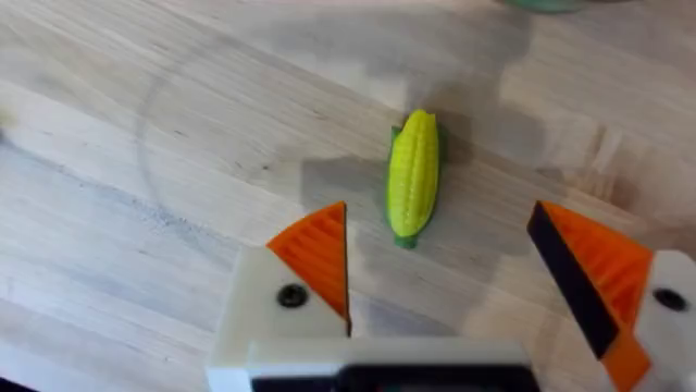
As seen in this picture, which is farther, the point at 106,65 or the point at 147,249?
the point at 147,249

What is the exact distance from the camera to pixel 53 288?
13.20 inches

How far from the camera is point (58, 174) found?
30.6 centimetres

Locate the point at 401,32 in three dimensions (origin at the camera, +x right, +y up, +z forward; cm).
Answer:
(3.7, 11.0, 26.0)

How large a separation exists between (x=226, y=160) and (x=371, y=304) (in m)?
0.16

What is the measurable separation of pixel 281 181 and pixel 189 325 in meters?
0.15

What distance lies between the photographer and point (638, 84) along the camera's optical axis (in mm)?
257

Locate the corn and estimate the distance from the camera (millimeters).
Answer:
(414,173), 255 millimeters

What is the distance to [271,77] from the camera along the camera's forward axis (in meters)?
0.27

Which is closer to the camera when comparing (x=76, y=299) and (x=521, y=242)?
(x=521, y=242)

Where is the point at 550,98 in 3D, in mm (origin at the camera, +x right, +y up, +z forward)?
(137, 68, 264)

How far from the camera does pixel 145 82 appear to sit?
282 mm

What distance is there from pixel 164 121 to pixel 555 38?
27.2 cm

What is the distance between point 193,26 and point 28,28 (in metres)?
0.12

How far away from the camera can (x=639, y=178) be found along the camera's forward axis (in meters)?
0.27

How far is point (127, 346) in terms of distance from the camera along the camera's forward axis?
0.35m

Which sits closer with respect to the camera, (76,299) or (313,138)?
(313,138)

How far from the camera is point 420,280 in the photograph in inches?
12.07
